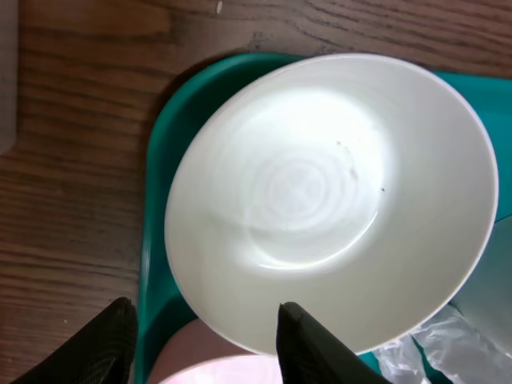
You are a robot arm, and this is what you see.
(1) Tell me whether the jaws would still fall short of the teal tray at (509, 101) once pushed 20 centimetres along their axis. Return a boolean.
Solution: false
(2) Need the left-right offset of the teal tray at (509, 101) wrt the fingertips.
Solution: 14.2 centimetres to the right
(3) aligned with the white bowl at (331, 206) within 4.3 centimetres? Return a boolean.
Solution: false
(4) Camera frame question: should the TCP go up or down to point at the teal tray at (509, 101)?
Solution: up
(5) fingertips to the white bowl at (331, 206), forward component along the approach axis only?
Solution: 7.3 centimetres
